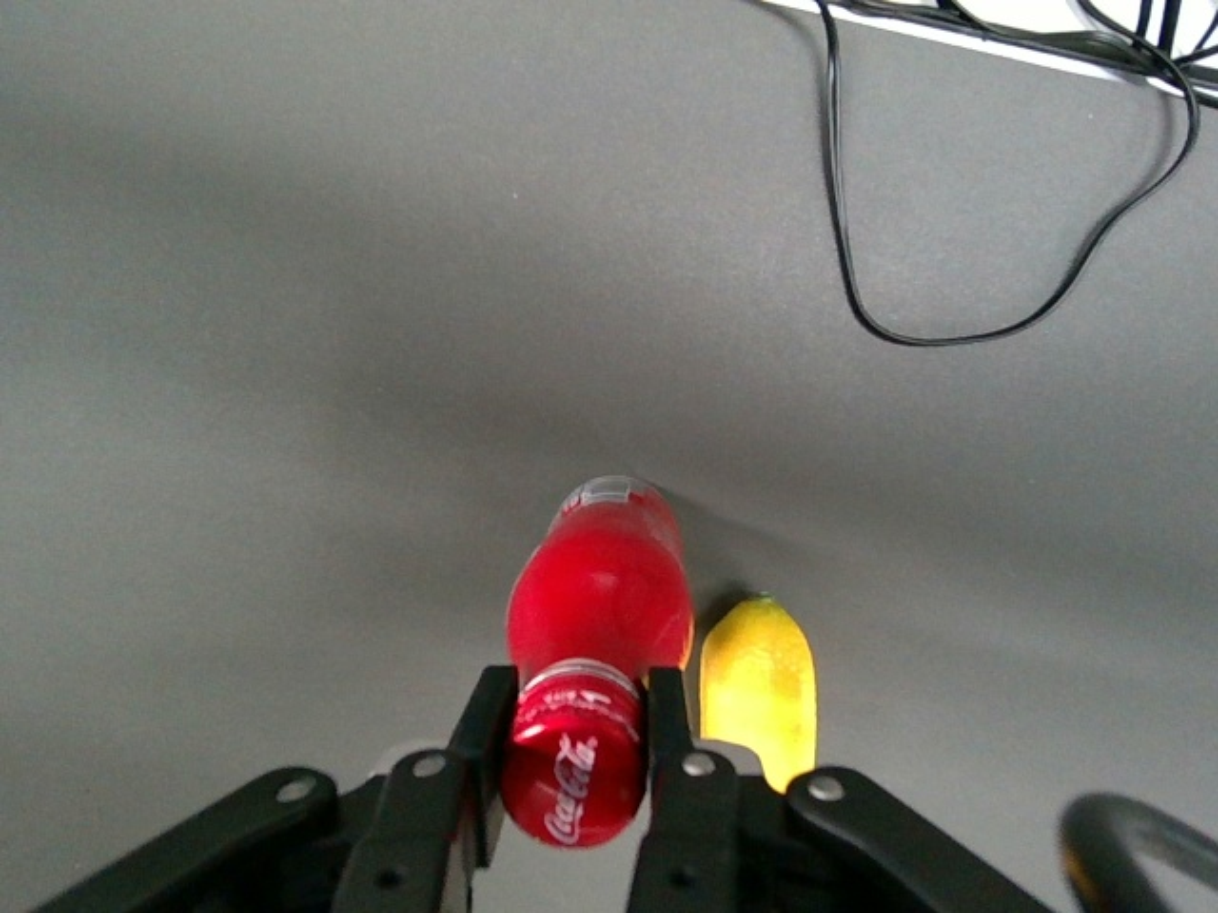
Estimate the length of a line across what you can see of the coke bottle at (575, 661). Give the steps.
Actual span ~ 4.1 cm
Edges: (511, 659), (684, 666)
Span in the image = sqrt((684 - 511)**2 + (666 - 659)**2) = 173 px
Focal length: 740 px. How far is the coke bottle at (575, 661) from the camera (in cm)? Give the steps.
Distance = focal length * actual span / span in the image = 740 * 4.1 / 173 = 17.5 cm
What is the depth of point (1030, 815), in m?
0.319
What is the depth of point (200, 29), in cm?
28.3
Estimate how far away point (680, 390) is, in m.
0.299
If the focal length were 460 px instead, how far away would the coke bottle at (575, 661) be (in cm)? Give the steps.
Distance = focal length * actual span / span in the image = 460 * 4.1 / 173 = 10.9 cm
